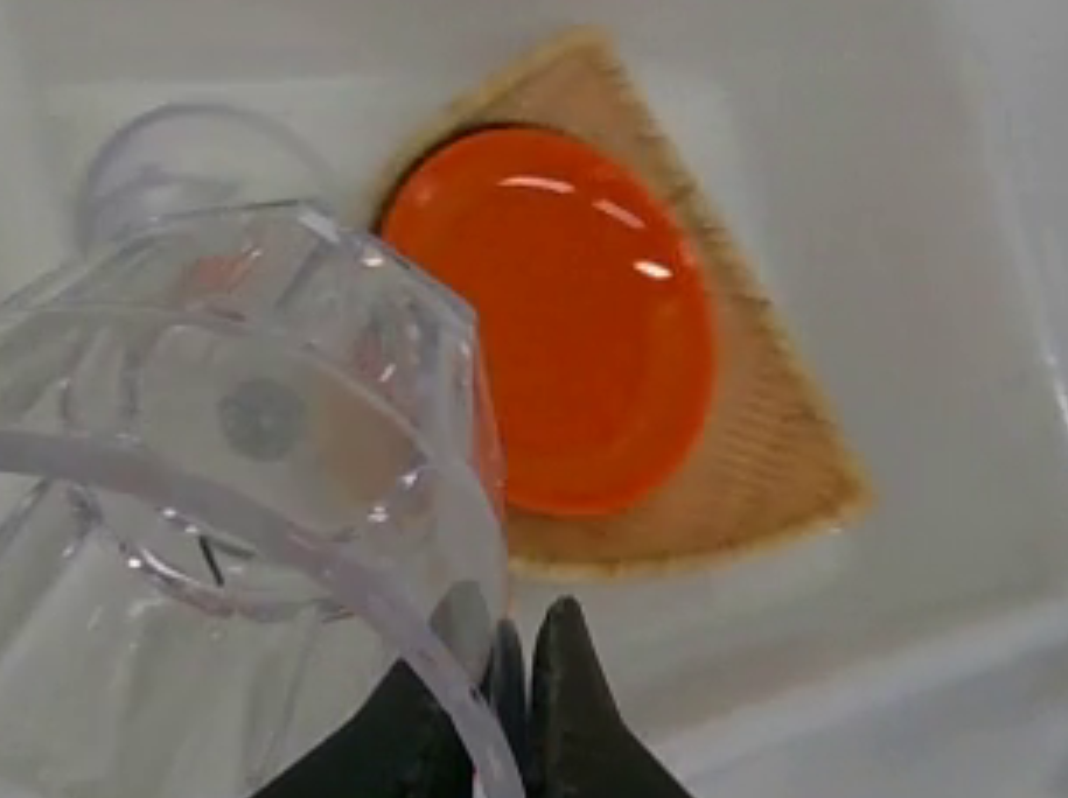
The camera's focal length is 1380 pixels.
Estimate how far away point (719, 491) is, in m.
0.554
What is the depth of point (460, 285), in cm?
51.6
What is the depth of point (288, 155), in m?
0.515
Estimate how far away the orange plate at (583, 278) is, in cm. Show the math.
True size ≈ 15.4 cm
Edges: (483, 129), (654, 490)
Size in the image = √((654 − 483)² + (490 − 129)²) = 399 px
Depth = focal length × true size ÷ size in the image = 1380 × 15.4 ÷ 399 = 53.3 cm
